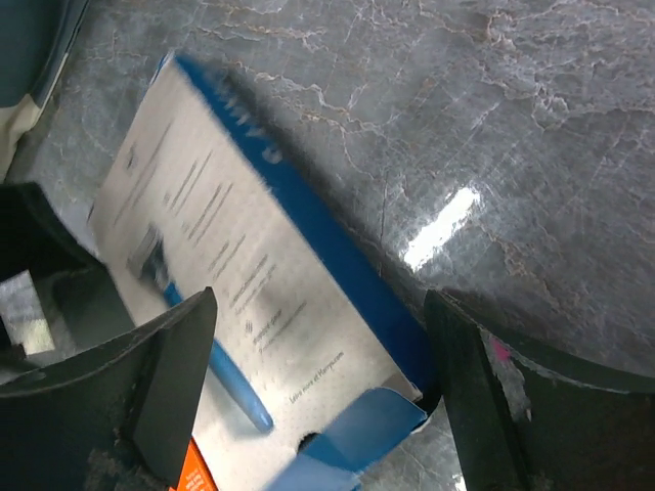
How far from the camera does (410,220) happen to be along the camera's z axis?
15.8cm

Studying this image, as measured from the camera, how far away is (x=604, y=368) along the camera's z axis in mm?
80

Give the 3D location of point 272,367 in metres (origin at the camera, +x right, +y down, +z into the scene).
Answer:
(-0.021, 0.048, 0.160)

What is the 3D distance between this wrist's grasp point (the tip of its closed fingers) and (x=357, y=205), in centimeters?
4.7

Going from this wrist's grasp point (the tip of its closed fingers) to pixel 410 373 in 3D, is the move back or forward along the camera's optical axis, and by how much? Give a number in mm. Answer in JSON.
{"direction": "back", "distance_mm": 21}

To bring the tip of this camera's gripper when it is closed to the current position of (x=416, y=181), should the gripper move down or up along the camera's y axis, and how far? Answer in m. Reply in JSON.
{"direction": "up", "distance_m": 0.046}

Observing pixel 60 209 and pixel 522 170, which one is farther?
pixel 60 209

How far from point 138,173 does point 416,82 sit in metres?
0.144

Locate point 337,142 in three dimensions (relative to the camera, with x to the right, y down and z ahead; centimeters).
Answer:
(0.5, -4.6, 17.7)

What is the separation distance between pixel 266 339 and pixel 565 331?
107 millimetres

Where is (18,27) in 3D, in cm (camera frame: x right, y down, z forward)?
(-22.5, -16.1, 29.1)

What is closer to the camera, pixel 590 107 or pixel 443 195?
pixel 590 107

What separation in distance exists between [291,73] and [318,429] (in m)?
0.157

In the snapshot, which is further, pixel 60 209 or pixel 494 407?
pixel 60 209

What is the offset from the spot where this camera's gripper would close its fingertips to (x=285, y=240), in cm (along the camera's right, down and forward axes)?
(-1.4, -2.3, 0.4)

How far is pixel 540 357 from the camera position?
0.277ft

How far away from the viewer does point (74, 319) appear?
226 mm

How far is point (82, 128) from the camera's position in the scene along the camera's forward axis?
0.308 meters

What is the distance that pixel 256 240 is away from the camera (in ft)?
0.531

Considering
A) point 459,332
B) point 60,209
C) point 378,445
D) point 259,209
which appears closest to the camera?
point 459,332

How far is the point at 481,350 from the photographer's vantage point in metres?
0.097

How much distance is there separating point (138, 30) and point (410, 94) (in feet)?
0.679

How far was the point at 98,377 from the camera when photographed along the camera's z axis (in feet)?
0.245

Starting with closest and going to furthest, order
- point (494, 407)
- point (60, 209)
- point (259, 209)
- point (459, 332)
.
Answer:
point (494, 407) → point (459, 332) → point (259, 209) → point (60, 209)

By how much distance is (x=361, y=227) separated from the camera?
0.170m

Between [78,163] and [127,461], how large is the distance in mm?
298

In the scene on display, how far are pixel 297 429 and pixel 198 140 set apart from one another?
5.10 inches
